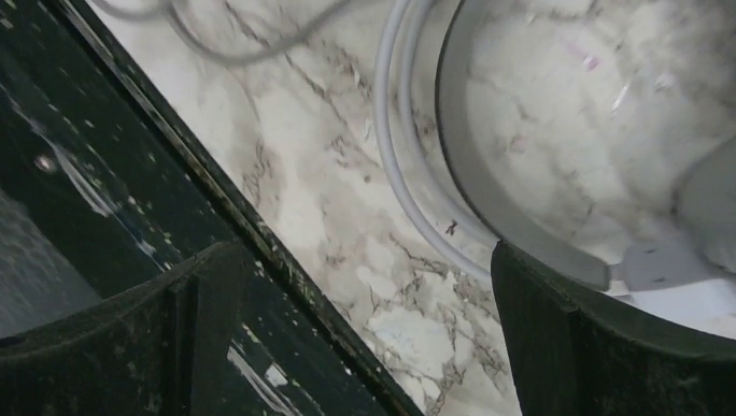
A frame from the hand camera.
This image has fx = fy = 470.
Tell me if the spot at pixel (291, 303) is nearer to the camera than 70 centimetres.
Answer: Yes.
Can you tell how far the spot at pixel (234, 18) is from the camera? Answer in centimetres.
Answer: Around 24.1 centimetres.
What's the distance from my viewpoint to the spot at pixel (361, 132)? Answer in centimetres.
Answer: Around 24.9 centimetres.
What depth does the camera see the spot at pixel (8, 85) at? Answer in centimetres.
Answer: Around 28.8 centimetres.
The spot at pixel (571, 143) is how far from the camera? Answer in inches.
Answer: Around 8.9 inches.
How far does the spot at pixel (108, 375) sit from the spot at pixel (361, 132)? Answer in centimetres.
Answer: Around 18.7 centimetres.
